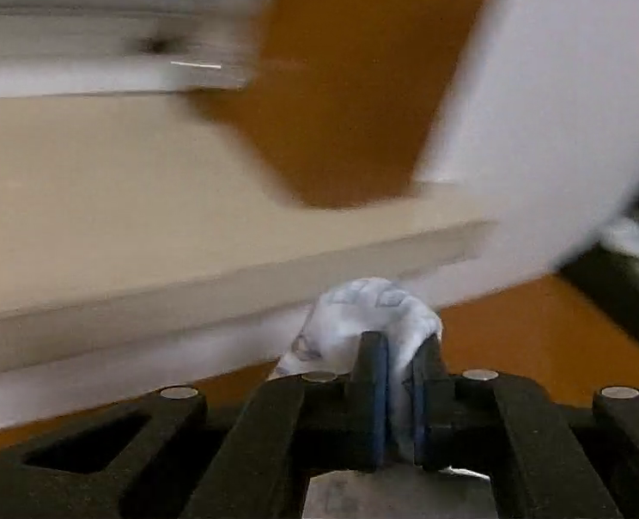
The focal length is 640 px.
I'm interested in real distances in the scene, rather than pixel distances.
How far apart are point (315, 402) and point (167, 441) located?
0.094 ft

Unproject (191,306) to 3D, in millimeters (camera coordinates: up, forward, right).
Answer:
(-17, 232, -47)

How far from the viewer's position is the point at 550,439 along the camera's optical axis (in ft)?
0.276

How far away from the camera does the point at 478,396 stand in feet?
0.348

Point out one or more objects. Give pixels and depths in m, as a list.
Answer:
- pale sill (43, 223): 0.222 m

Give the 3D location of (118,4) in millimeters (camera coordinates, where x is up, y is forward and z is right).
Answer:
(102, 245, -86)

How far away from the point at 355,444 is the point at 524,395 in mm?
28

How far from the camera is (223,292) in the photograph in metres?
0.238

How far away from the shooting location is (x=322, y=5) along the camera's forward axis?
23.5cm

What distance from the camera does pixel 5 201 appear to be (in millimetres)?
224

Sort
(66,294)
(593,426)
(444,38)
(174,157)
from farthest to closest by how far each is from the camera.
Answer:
(174,157) > (444,38) > (66,294) > (593,426)

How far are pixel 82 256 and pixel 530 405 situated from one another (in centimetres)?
16.7

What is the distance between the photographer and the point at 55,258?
0.692 ft

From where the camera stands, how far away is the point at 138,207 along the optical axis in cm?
24.7

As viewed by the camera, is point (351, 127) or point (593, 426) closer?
point (593, 426)

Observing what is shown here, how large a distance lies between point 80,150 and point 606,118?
34.4cm

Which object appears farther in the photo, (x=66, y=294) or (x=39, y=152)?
(x=39, y=152)

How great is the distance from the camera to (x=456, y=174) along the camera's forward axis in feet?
1.134
